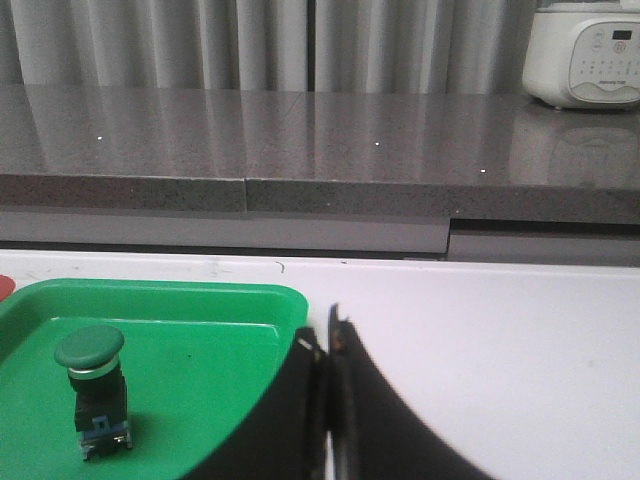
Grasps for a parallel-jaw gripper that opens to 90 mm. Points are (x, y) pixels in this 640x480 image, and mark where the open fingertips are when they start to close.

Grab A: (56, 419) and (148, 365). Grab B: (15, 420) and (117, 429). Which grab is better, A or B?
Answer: A

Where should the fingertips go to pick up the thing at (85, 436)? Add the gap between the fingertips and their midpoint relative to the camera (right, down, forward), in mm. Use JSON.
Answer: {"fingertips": [[42, 398], [147, 367]], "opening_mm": 60, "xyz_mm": [-136, 95, 308]}

